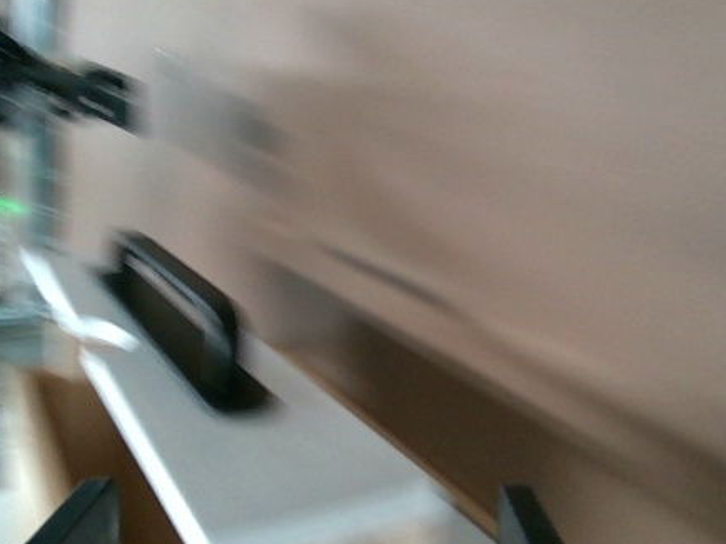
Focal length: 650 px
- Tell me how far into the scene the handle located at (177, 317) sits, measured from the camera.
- Around 30.0 cm
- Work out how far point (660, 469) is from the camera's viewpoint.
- Around 24.1 cm
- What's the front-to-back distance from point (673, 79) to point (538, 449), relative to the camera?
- Around 6.2 cm
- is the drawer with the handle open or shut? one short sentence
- the drawer is open.
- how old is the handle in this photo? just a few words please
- can't tell from the photo
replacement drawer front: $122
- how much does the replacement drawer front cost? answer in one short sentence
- the replacement drawer front costs $122.
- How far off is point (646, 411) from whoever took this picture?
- Around 24.5 cm
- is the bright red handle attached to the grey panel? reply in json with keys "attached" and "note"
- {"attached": true, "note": "the handle is black, not bright red"}
